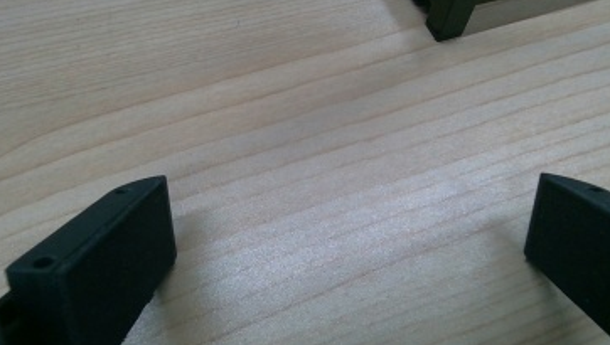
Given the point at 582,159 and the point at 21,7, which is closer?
the point at 582,159

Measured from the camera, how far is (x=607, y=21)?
0.11m

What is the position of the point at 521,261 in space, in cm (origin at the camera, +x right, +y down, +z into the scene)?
(4.7, 1.9, 7.8)

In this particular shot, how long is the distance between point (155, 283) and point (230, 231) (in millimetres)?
21

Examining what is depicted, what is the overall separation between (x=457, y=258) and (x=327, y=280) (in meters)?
0.03

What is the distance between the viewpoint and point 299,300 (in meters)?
0.07

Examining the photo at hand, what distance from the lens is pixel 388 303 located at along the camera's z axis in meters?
0.07

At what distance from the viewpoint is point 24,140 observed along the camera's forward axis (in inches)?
3.59

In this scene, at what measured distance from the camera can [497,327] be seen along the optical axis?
7.2 cm

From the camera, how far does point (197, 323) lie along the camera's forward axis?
73mm

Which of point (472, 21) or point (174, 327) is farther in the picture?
point (472, 21)

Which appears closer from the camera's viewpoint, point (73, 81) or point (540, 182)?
point (540, 182)

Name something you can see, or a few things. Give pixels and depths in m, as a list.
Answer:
- rack leg (455,4): 0.094 m

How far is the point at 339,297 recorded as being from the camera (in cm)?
7.5

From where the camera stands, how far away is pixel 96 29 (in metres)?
0.11

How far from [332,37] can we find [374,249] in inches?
2.44

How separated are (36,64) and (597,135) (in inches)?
5.94

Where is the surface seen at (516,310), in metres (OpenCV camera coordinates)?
(0.043, 0.028, 0.074)
